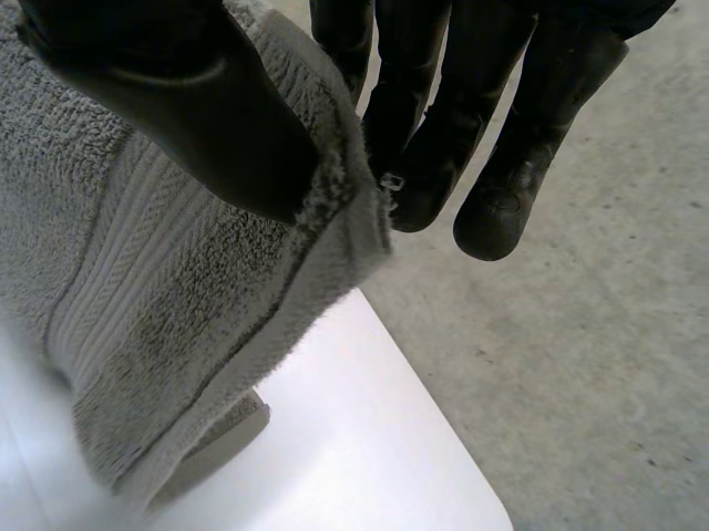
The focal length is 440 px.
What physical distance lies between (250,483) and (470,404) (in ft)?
1.379

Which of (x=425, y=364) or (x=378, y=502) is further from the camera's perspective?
(x=425, y=364)

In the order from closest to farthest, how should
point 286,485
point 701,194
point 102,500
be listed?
point 102,500, point 286,485, point 701,194

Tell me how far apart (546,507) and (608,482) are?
9.4cm

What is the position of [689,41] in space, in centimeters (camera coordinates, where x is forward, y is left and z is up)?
(54.1, -42.3, 27.6)

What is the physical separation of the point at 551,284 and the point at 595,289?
5.6 cm

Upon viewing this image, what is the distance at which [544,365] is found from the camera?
62.2 cm

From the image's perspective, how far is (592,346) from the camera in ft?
1.950

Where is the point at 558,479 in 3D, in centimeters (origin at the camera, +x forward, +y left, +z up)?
(61.8, -29.8, -31.2)

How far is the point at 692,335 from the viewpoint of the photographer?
545 millimetres

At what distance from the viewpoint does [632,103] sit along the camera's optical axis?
567 mm

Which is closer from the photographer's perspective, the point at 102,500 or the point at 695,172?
the point at 102,500

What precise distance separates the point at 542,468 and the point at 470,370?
6.65 inches

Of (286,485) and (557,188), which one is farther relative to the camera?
(557,188)

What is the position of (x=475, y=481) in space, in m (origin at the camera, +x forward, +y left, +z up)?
(0.632, -0.182, -0.321)

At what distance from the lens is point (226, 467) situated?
338 mm

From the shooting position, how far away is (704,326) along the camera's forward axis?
1.772ft

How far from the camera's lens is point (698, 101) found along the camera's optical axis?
0.537 metres

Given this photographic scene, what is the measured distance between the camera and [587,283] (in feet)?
1.952

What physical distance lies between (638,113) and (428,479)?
0.545 m

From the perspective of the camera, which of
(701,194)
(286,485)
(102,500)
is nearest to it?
(102,500)

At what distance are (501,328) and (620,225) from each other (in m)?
0.212

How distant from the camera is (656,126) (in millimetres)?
557
